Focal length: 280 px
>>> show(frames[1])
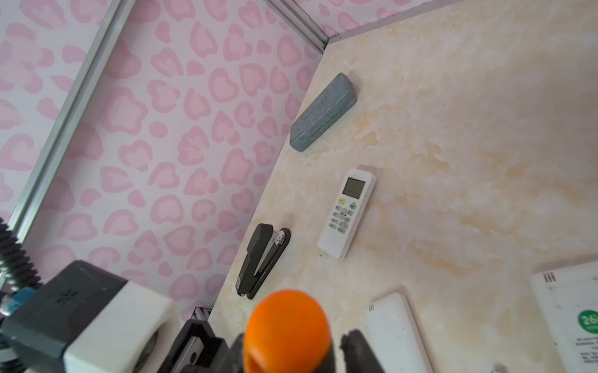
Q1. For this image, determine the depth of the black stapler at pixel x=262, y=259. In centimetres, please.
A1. 53.0 centimetres

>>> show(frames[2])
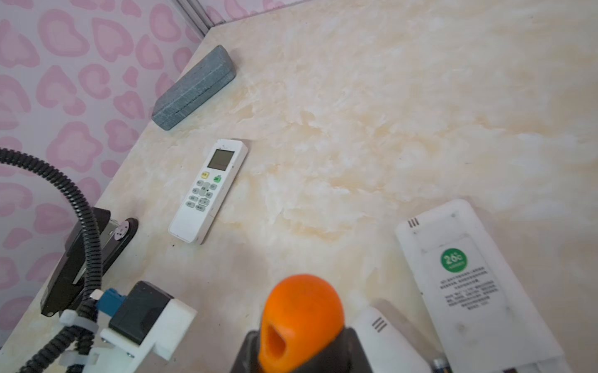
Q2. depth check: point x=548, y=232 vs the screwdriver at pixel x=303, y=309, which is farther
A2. point x=548, y=232

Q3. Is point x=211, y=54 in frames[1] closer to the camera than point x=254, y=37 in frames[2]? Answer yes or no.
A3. no

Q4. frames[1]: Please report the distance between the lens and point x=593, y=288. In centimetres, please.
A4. 20.5 centimetres

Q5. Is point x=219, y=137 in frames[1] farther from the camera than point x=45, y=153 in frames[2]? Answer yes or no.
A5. yes

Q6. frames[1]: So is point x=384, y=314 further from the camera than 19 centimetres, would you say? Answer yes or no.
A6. yes

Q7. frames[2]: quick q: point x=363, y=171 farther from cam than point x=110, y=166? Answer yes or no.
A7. no

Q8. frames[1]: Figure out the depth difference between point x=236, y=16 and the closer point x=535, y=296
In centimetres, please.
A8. 39.8 centimetres

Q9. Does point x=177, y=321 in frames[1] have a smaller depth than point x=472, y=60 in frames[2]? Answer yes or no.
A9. yes

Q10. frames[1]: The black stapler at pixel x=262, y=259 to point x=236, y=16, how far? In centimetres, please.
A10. 51.3 centimetres

